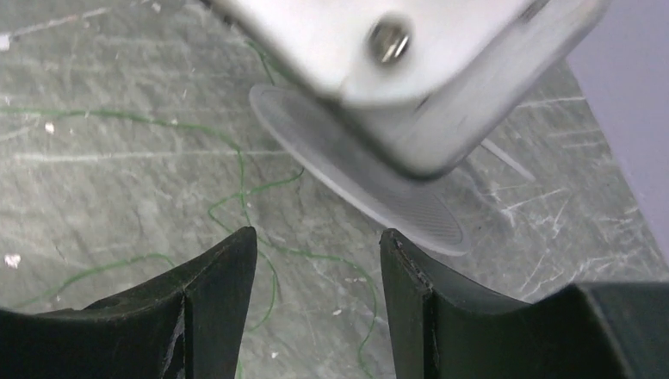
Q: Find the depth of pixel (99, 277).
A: 11.7 inches
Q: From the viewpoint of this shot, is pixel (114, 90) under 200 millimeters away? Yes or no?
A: No
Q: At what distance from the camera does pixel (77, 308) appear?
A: 11.4 inches
